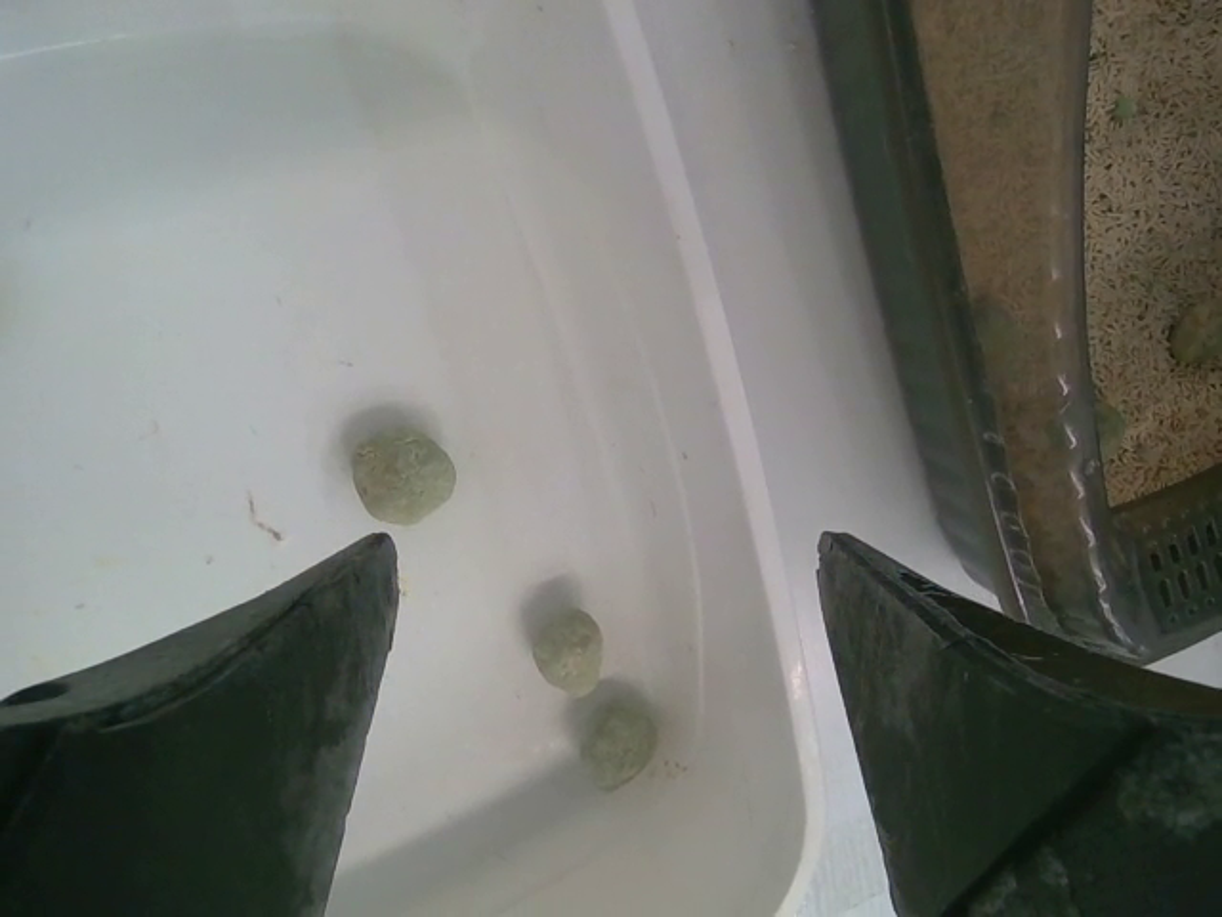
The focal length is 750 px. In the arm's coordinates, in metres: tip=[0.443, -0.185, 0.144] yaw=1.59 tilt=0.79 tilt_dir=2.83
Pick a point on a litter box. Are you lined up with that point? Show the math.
Litter box: at (298, 224)
Going straight down, the gripper lands at: (504, 467)
Gap right in the picture: about -0.063 m
Gap up in the picture: about 0.081 m
Picture right, in the arm's axes = (cos(yaw), sin(yaw)) = (cos(1.59), sin(1.59)) = (-0.019, 1.000)
Picture up, in the arm's axes = (-sin(yaw), cos(yaw)) = (-1.000, -0.019)
Move = gap right * picture right + gap up * picture up = -0.063 * (-0.019, 1.000) + 0.081 * (-1.000, -0.019) = (-0.080, -0.065) m
Target = tip + move = (0.443, -0.185) + (-0.080, -0.065) = (0.363, -0.250) m
Distance to move = sqrt((-0.080)^2 + (-0.065)^2) = 0.103 m
Lined up (within 0.02 m)? 0.103 >= 0.02, so no
